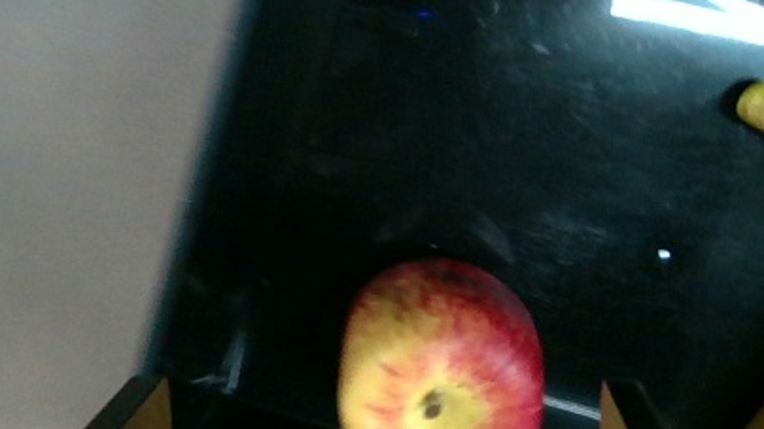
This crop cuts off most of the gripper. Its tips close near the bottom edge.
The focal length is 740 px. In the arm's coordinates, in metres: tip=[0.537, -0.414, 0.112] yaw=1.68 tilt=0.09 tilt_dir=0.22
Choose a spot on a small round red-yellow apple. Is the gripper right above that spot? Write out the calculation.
Small round red-yellow apple: at (441, 375)
Where the gripper would land: (397, 297)
Error right in the picture ≈ 0.014 m
Error up in the picture ≈ -0.020 m
Picture right, in the arm's axes = (cos(yaw), sin(yaw)) = (cos(1.68), sin(1.68)) = (-0.109, 0.994)
Picture up, in the arm's axes = (-sin(yaw), cos(yaw)) = (-0.994, -0.109)
Move = error right × picture right + error up × picture up = 0.014 × (-0.109, 0.994) + (-0.020) × (-0.994, -0.109) = (0.018, 0.016) m
Target = tip + move = (0.537, -0.414) + (0.018, 0.016) = (0.555, -0.398) m
Length of the move = √(0.018² + 0.016²) = 0.024 m
Lined up (within 0.02 m)? 0.024 ≥ 0.02, so no
